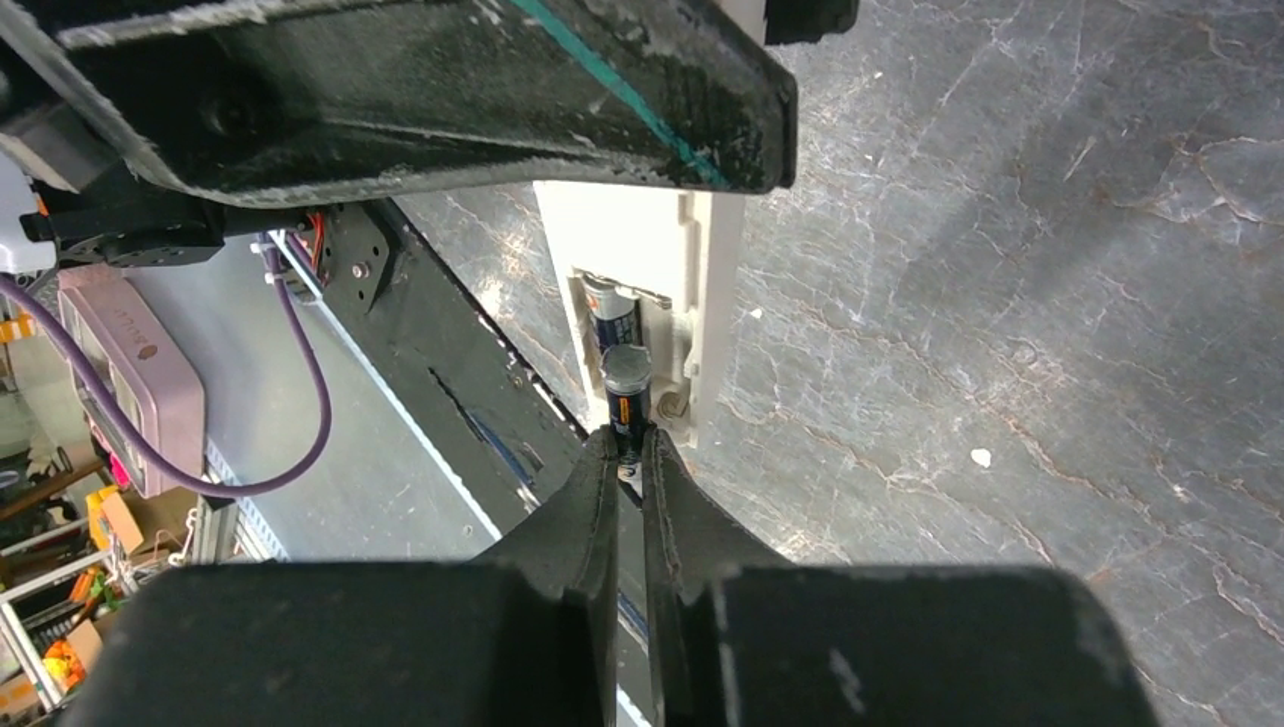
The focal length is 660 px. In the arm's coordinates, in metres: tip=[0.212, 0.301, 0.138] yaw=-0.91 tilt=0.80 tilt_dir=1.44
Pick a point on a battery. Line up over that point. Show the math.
Battery: at (612, 309)
Where the gripper would land: (836, 314)
Error right in the picture: about 0.008 m (measured parallel to the ground, though from here the point appears left of the landing spot)
Error up in the picture: about 0.036 m
Picture right, in the arm's axes = (cos(yaw), sin(yaw)) = (cos(-0.91), sin(-0.91)) = (0.614, -0.790)
Picture up, in the arm's axes = (-sin(yaw), cos(yaw)) = (0.790, 0.614)
Move = error right * picture right + error up * picture up = 0.008 * (0.614, -0.790) + 0.036 * (0.790, 0.614) = (0.033, 0.016) m
New position = tip + move = (0.212, 0.301) + (0.033, 0.016) = (0.245, 0.317) m
Length of the move = sqrt(0.033^2 + 0.016^2) = 0.037 m
Already lined up (within 0.02 m)? 0.037 >= 0.02, so no
